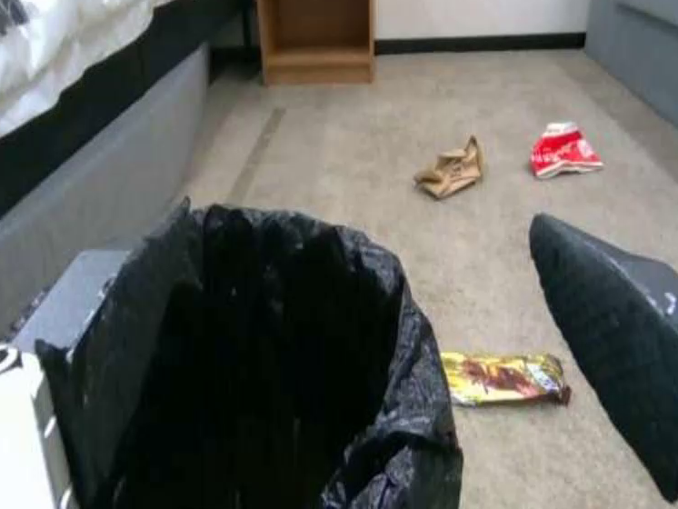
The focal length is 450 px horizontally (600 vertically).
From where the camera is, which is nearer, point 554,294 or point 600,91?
point 554,294

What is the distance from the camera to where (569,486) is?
50.9cm

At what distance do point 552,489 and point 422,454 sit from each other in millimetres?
374

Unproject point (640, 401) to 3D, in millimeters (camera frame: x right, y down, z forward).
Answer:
(65, 24, 97)

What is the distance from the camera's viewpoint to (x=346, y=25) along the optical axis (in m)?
1.706

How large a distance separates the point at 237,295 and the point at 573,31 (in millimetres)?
1849

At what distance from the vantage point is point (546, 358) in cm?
62.6

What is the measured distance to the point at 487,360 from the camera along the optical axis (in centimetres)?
63.4

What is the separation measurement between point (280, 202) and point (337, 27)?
37.27 inches

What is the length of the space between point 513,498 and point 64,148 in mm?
701

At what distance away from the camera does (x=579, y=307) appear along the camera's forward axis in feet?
0.376

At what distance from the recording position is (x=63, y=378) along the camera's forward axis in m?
0.081

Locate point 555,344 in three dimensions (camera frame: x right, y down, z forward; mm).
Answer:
(315, 98, 658)

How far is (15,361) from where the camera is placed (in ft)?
0.261

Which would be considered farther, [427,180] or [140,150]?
[427,180]

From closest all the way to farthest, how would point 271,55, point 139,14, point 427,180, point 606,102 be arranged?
point 139,14 < point 427,180 < point 606,102 < point 271,55

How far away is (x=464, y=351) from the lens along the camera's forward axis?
25.75 inches

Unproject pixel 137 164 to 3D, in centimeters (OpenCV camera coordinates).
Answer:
(-38.9, -13.0, 83.0)

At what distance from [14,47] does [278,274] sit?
419 millimetres

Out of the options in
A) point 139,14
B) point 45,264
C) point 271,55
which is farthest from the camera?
point 271,55

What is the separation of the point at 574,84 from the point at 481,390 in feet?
3.905

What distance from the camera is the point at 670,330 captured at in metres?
0.088

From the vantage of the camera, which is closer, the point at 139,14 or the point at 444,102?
the point at 139,14
